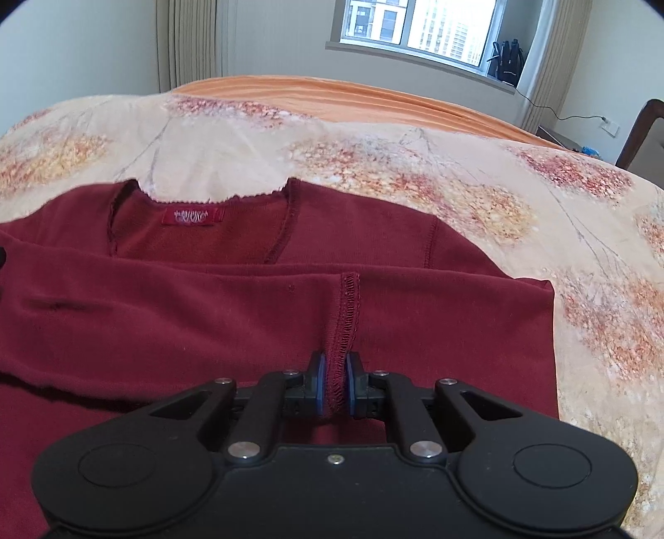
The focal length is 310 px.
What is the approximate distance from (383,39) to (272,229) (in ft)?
9.204

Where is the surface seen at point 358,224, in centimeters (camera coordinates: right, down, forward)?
(1.6, -4.3, 21.8)

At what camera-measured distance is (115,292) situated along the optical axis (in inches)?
6.82

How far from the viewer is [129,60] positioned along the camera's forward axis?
1.341 meters

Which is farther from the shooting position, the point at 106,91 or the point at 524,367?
the point at 106,91

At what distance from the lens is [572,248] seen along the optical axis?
0.287 meters

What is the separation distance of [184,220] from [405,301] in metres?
0.182

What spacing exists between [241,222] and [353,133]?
194 mm

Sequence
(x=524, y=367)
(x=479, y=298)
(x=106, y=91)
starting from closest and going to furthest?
(x=524, y=367), (x=479, y=298), (x=106, y=91)

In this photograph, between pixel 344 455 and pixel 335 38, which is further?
pixel 335 38

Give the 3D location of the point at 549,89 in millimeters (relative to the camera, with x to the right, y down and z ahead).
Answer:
(1666, -1527, 1610)

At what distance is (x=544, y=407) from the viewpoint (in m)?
0.143

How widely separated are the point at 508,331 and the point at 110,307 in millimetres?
261

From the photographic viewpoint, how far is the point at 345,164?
0.305 m

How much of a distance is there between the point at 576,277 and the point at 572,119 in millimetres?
2385

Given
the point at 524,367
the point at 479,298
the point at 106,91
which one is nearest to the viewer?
the point at 524,367

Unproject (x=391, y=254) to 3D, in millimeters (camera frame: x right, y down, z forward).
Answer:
(38, -21, 207)

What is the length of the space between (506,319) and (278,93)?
0.976 meters

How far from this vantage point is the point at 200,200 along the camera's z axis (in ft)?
0.782

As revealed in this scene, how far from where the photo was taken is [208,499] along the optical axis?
41 millimetres

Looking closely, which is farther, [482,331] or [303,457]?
[482,331]

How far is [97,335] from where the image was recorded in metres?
0.146

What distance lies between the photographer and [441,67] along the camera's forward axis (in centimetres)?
179.8
